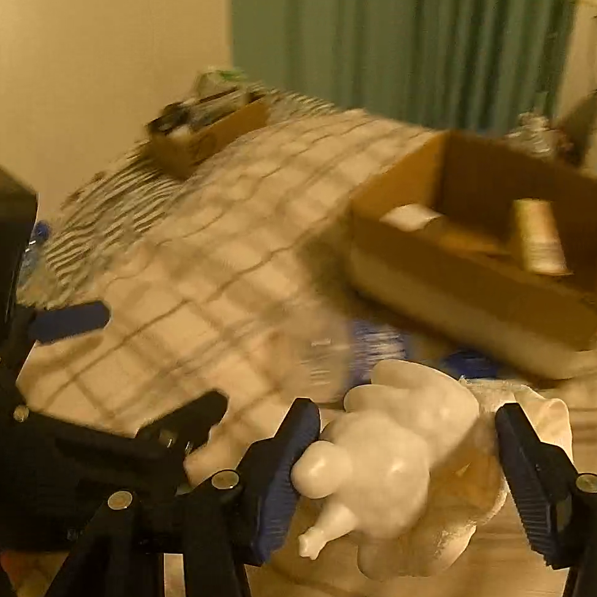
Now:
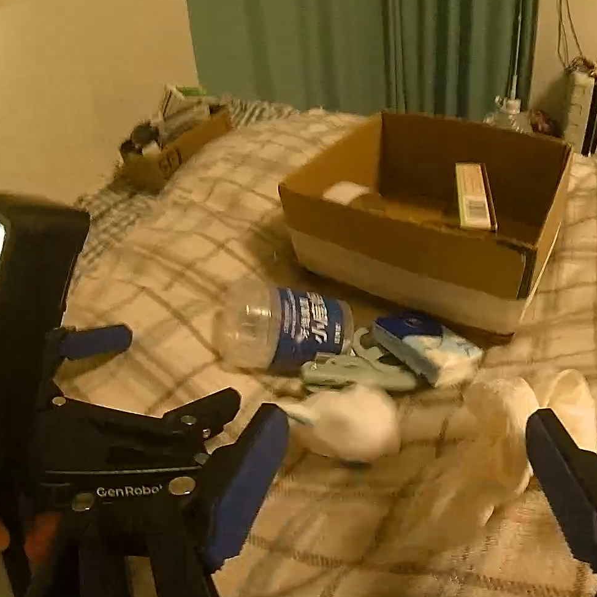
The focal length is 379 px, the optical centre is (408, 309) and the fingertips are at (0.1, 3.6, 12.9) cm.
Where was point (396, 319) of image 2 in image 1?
[460, 359]
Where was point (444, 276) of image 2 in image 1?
[511, 320]
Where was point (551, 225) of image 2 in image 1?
out of view
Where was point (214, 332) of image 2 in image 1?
[269, 358]
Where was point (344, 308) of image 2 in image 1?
[408, 343]
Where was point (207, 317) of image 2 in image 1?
[261, 339]
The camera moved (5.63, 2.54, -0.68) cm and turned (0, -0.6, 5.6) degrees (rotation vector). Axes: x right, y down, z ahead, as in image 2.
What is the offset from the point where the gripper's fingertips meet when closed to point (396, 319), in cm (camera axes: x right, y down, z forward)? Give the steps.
Same point in image 1: (460, 359)
Lens distortion: small
Corrected for the turn = (460, 359) rotated by (0, 0.6, -5.6) degrees = (469, 354)
Parallax in x = 469 - 396 = 73 px
Pixels from centre = 469 - 408 = 61 px
Depth = (focal length × move right - pixels from centre × move ahead) / parallax = (379 × 5.63 - 61 × (-0.68)) / 73 = (2133.77 - (-41.48)) / 73 = 2175.25 / 73 = 29.8 cm
Right of the camera = (x - centre x) × depth / focal length = (396 - 408) × 29.8 / 379 = -0.9 cm
Down from the camera = (y - centre y) × depth / focal length = (319 - 309) × 29.8 / 379 = 0.8 cm
Offset = (right, down, depth) - fingertips = (-0.9, 0.8, 29.8) - (0.1, 3.6, 12.9) = (-1.0, -2.8, 16.9) cm
If I closed now, would that point be between the fingertips? no
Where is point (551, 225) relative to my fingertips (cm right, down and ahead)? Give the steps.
Same point in image 1: out of view, so can't triangulate
Depth by eye ≈ 28.0 cm
Right of the camera ≈ 11.4 cm
Down from the camera ≈ -6.6 cm
Offset = (right, down, depth) - fingertips = (11.4, -6.6, 28.0) - (0.1, 3.6, 12.9) = (11.3, -10.2, 15.1) cm
If I closed now, would that point be between the fingertips? no
